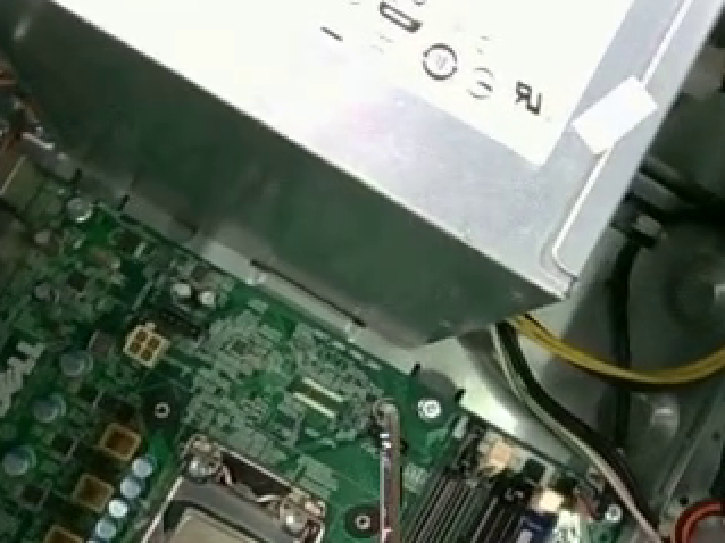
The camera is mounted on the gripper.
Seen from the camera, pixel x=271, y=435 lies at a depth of 291 millimetres.
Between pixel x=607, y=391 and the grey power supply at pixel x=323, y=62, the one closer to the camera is the grey power supply at pixel x=323, y=62.
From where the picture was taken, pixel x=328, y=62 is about 164 millimetres away.
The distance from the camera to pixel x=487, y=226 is 163 millimetres.
